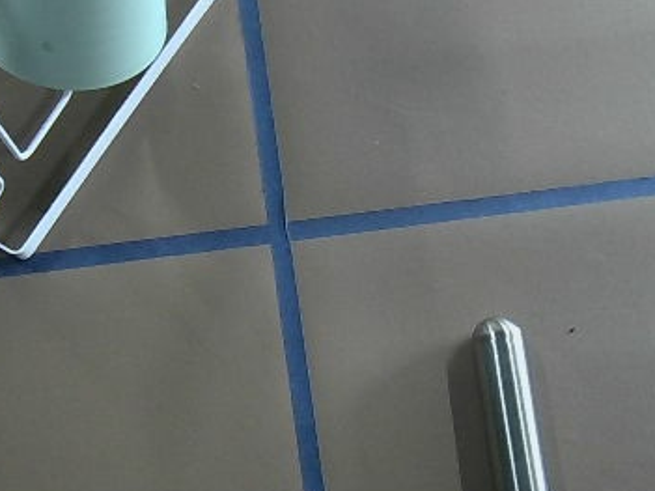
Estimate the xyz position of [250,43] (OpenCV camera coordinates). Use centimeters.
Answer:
(-3.9, -10.1, 44.7)

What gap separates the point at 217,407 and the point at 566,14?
0.269 m

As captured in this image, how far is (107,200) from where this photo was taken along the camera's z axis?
0.425m

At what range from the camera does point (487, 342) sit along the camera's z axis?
40.8 cm

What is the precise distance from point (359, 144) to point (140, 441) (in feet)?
0.592

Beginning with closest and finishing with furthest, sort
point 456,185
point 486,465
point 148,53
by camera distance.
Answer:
point 148,53, point 486,465, point 456,185

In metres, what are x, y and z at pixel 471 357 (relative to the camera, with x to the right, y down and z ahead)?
(0.070, 0.055, 0.422)

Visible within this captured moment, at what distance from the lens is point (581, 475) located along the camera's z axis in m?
0.415

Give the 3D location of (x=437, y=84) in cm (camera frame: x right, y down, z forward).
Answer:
(5.6, -8.1, 45.0)

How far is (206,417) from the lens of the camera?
0.407 metres

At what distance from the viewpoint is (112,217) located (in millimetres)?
423

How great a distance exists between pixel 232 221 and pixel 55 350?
0.345 feet

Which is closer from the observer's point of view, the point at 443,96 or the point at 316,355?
the point at 316,355

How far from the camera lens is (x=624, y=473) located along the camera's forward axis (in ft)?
1.366

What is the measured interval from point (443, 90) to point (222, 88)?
11.1cm

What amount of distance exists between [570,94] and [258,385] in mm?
217

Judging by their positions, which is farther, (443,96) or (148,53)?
(443,96)

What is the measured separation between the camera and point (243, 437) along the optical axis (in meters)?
0.406

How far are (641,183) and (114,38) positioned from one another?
0.884ft

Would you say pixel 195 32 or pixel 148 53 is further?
pixel 195 32

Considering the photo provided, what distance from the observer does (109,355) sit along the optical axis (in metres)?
0.409

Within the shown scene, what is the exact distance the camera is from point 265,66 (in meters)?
0.445

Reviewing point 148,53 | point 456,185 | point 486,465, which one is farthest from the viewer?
point 456,185
